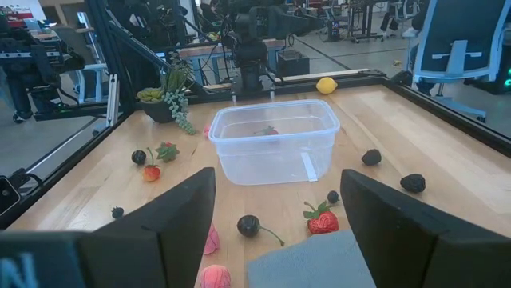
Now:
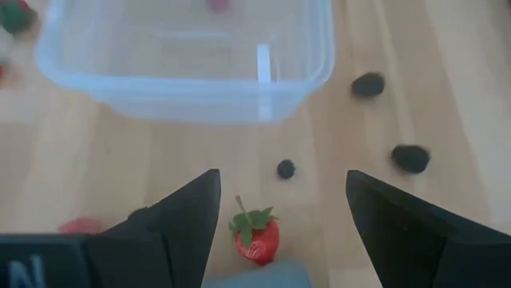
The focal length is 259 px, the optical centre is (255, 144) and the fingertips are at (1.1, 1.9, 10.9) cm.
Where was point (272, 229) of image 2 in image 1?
[331, 211]
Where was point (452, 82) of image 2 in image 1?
[425, 152]
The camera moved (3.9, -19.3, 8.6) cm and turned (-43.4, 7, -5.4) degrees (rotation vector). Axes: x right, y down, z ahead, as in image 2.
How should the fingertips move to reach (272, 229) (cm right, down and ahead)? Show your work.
In image 1: (331, 211)
Lens distortion: small
Without the rotation = (331, 211) rotated by (43.4, -7, 5.4) degrees = (305, 9)
Shift in y = 9 − 229 = -220 px
Pixels from centre = 9 − 144 = -135 px
Depth = (focal length × move down − pixels from centre × move ahead) ÷ shift = (259 × (-19.3) − (-135) × 8.6) ÷ (-220) = (-4998.7 − (-1161)) ÷ (-220) = -3837.7 ÷ (-220) = 17.4 cm
Right of the camera = (x − centre x) × depth ÷ focal length = (272 − 255) × 17.4 ÷ 259 = 1.1 cm
Down from the camera = (y − centre y) × depth ÷ focal length = (229 − 144) × 17.4 ÷ 259 = 5.7 cm
Offset = (right, down, depth) − fingertips = (1.1, 5.7, 17.4) − (1.1, 1.9, 10.9) = (0.0, 3.8, 6.5) cm
Would closing now pinch that exact spot? no
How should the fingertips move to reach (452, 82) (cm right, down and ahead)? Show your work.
In image 1: (425, 152)
Lens distortion: small
Without the rotation = (425, 152) rotated by (43.4, -7, 5.4) degrees = (431, -54)
Shift in y = -54 − 82 = -136 px
Pixels from centre = -54 − 144 = -198 px
Depth = (focal length × move down − pixels from centre × move ahead) ÷ shift = (259 × (-19.3) − (-198) × 8.6) ÷ (-136) = (-4998.7 − (-1702.8)) ÷ (-136) = -3295.9 ÷ (-136) = 24.2 cm
Right of the camera ≈ 18.6 cm
Down from the camera ≈ -5.9 cm
Offset = (right, down, depth) − fingertips = (18.6, -5.9, 24.2) − (1.1, 1.9, 10.9) = (17.5, -7.8, 13.3) cm
Would closing now pinch that exact spot? no
